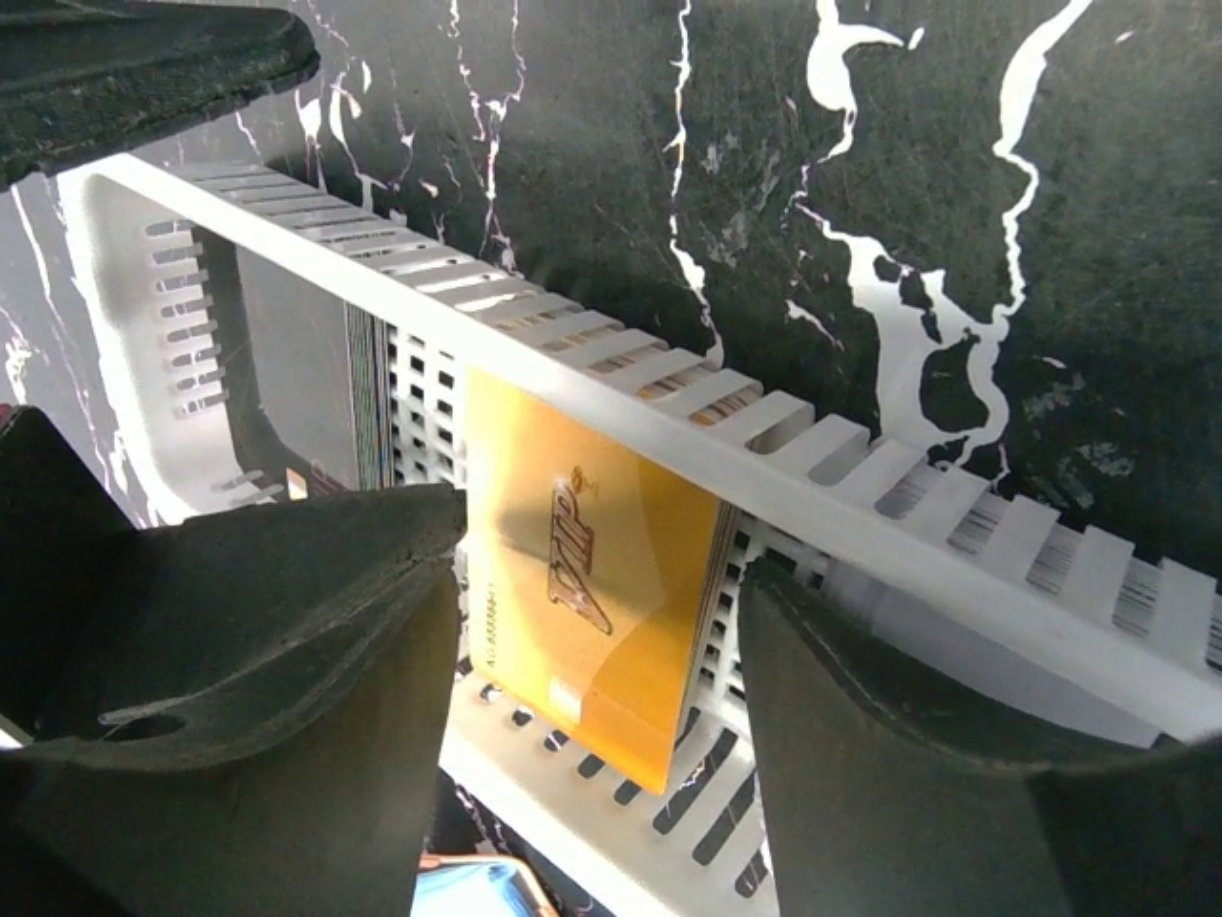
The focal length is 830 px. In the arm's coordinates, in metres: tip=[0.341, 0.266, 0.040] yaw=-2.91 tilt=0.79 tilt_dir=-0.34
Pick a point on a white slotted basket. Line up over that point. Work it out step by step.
White slotted basket: at (1053, 625)
Going straight down, the gripper lands at: (613, 561)
Offset right in the picture ~ 0.073 m
Offset up in the picture ~ 0.034 m (as if seen from straight overhead; perspective puts the point's pixel below the landing spot)
Picture right, in the arm's axes = (cos(yaw), sin(yaw)) = (cos(-2.91), sin(-2.91)) = (-0.973, -0.230)
Picture up, in the arm's axes = (-sin(yaw), cos(yaw)) = (0.230, -0.973)
Move = offset right * picture right + offset up * picture up = 0.073 * (-0.973, -0.230) + 0.034 * (0.230, -0.973) = (-0.063, -0.050) m
Goal = tip + move = (0.341, 0.266) + (-0.063, -0.050) = (0.278, 0.216) m
Length of the move = sqrt((-0.063)**2 + (-0.050)**2) = 0.080 m
Lined up to begin with (within 0.02 m)? 0.080 >= 0.02, so no
